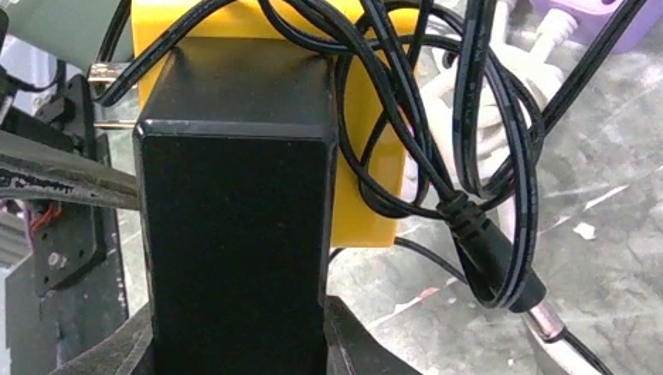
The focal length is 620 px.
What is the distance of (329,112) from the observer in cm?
9.5

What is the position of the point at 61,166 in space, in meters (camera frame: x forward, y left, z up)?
(0.152, 0.069, 0.005)

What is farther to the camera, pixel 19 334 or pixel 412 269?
pixel 19 334

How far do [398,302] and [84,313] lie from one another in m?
0.237

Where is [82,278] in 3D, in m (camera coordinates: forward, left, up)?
(0.420, 0.177, -0.064)

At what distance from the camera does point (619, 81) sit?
27.4 centimetres

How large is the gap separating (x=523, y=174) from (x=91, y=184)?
0.103m

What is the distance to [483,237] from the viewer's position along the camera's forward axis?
131mm

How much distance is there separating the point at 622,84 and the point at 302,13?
201 mm

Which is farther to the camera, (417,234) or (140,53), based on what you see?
(417,234)

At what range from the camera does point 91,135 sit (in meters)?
0.483

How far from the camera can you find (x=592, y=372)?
0.758 ft

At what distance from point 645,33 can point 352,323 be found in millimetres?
222

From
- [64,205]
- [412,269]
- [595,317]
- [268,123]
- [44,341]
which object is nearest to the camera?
[268,123]

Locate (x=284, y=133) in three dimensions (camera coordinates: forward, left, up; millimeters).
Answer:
(88, 7, 8)

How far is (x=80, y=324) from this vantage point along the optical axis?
0.403 meters

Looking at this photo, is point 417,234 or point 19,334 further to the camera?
point 19,334

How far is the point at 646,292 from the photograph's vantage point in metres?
0.233

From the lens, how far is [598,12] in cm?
26.3

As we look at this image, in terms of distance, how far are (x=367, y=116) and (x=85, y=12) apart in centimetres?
38.2

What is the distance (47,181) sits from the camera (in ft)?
0.487

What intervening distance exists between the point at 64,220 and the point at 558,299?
35.7 centimetres

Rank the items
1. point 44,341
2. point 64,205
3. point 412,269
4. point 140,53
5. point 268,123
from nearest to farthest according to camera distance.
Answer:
point 268,123 < point 140,53 < point 412,269 < point 44,341 < point 64,205
